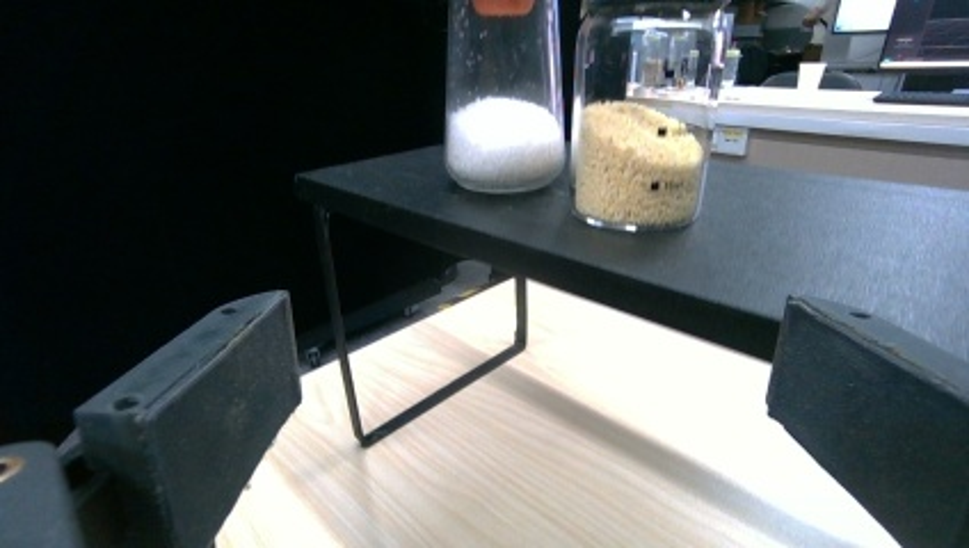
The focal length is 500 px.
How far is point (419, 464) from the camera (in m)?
0.38
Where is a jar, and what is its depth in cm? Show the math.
Position in the image: (503, 108)
Endpoints: (446, 97), (561, 97)
Span in pixels = 561 − 446 = 115 px
Actual span ≈ 5.9 cm
Depth = focal length × actual span ÷ span in pixels = 500 × 5.9 ÷ 115 = 25.7 cm
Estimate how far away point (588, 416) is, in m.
0.43
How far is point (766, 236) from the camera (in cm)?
20.2
